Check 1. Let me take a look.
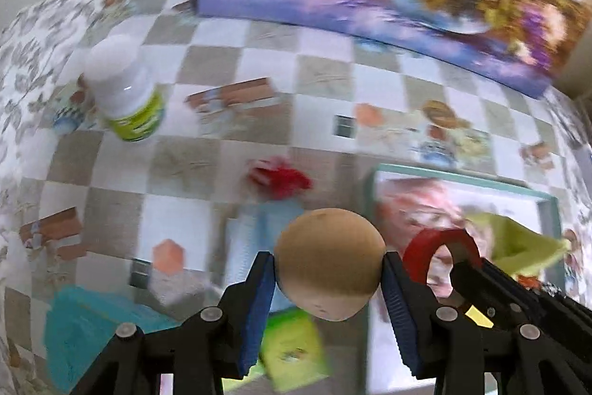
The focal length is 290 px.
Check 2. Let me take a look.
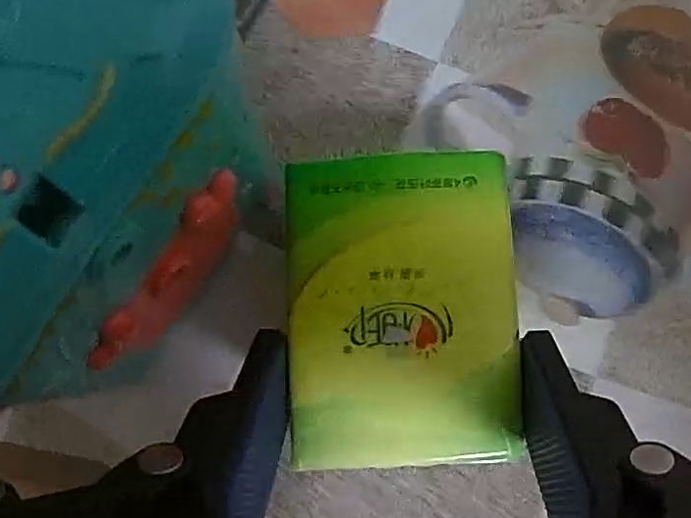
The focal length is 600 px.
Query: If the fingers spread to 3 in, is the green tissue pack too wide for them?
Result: No
